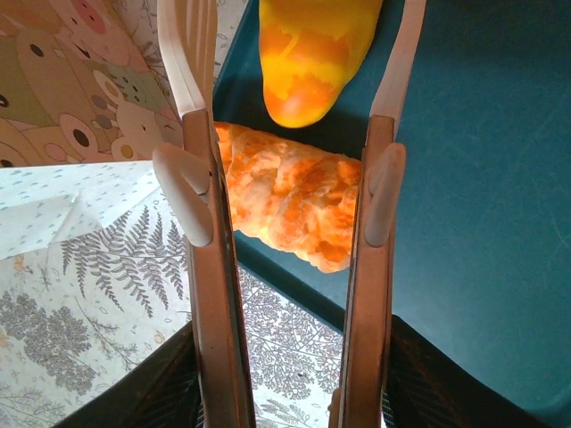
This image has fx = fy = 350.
Which half, top or bottom, does the dark teal tray located at (481, 177) occupy after the frame is given a three-quarter turn clockwise?
=> top
If a hook dragged the dark teal tray located at (481, 177) horizontally until it reached the nearer side edge of the picture, would it move right or left?
=> right
Would pulling the paper bag located at (53, 80) to the left bring it closer to the centre of the photo?
=> no
